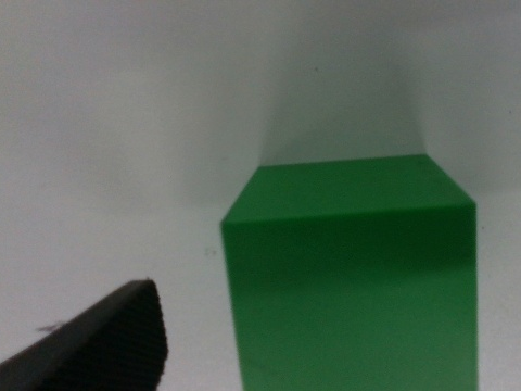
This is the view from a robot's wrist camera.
The end effector points straight at the green cube near x=347, y=231 after shifting 0.2 in left and 1.4 in up.
